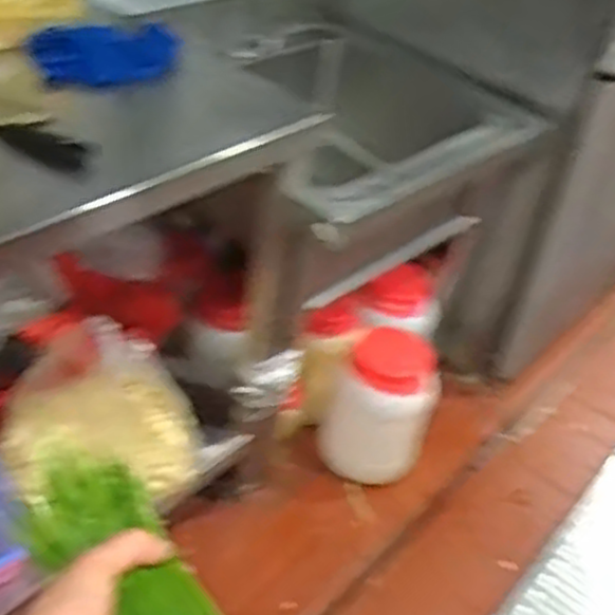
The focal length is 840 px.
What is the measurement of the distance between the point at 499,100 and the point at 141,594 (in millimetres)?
1483

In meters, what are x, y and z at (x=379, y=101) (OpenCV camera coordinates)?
(0.155, -0.440, 1.777)

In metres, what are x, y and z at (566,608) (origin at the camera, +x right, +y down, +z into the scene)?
(0.496, 0.571, 1.722)

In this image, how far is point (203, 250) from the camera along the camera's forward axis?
1986mm

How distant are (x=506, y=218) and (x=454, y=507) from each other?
600mm

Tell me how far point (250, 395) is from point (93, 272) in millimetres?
376

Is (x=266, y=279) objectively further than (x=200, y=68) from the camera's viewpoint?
No

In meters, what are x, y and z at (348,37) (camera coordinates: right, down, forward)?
(0.084, -0.556, 1.695)

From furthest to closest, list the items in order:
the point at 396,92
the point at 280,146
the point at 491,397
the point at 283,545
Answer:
the point at 491,397 → the point at 396,92 → the point at 283,545 → the point at 280,146

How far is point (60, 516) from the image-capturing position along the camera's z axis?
504 mm

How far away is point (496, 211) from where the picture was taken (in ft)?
5.705

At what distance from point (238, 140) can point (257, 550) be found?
32.84 inches

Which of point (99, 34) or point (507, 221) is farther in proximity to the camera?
point (507, 221)

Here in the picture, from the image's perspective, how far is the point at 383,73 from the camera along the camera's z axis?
5.721 ft

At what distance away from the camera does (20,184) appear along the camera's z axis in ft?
2.877

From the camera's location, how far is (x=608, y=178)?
181.5 centimetres

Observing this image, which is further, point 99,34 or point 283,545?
point 283,545

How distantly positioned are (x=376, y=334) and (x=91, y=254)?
1.840 feet

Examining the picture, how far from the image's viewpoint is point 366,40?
5.601ft

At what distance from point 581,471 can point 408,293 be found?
0.606 m

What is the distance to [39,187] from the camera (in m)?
0.888

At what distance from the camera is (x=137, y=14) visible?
1.468 meters

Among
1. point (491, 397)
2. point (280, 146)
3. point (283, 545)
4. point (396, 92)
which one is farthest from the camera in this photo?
point (491, 397)
